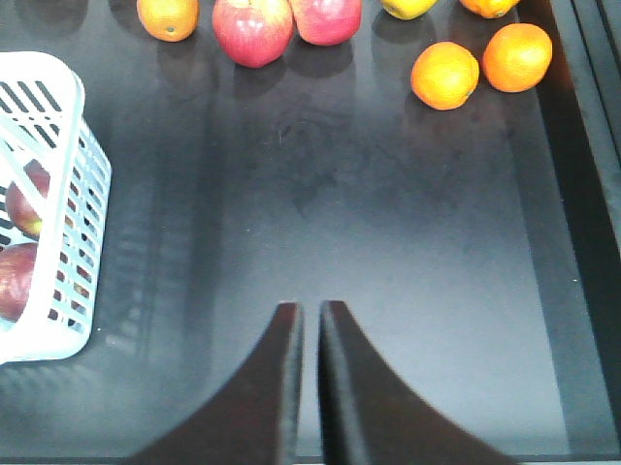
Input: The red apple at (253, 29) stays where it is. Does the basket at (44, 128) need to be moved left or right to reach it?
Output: Right
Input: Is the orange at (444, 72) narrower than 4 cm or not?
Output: No
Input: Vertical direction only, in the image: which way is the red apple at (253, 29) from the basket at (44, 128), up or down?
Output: Up
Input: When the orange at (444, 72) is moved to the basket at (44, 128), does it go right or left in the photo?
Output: Left
